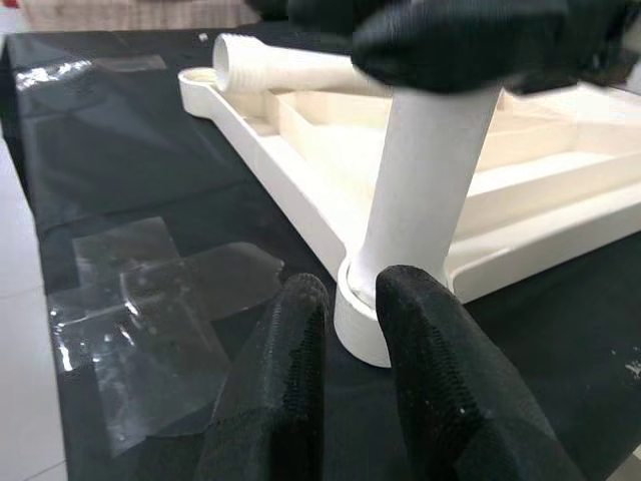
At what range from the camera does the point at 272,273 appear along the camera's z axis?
0.236 m

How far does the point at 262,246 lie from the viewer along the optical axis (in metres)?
0.254

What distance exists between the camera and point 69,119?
365mm

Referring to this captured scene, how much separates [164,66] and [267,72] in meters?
0.231

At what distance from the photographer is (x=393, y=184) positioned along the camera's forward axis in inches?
5.96

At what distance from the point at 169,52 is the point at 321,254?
1.529 ft

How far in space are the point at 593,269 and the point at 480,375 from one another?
10.03 inches

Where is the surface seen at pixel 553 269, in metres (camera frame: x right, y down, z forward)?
(0.144, 0.021, 0.262)

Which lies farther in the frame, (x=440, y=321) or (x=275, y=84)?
(x=275, y=84)

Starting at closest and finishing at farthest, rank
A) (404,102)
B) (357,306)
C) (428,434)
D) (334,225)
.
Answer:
(428,434) < (404,102) < (357,306) < (334,225)

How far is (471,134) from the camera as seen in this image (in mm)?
137

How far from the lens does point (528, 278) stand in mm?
252

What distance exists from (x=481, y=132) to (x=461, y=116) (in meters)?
0.015

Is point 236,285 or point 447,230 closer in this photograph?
point 447,230

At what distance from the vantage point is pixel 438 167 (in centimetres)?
14.2

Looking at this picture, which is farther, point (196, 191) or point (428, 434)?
point (196, 191)

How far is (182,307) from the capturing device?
0.692 ft

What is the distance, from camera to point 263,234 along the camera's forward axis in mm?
263

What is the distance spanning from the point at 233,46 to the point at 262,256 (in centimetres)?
19.5

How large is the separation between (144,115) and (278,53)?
14.3cm

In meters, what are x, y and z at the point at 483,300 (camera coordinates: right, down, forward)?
(0.087, 0.036, 0.231)

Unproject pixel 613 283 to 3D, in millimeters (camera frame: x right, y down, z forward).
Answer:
(180, 30, 258)

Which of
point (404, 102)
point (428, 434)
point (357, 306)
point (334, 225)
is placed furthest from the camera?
point (334, 225)
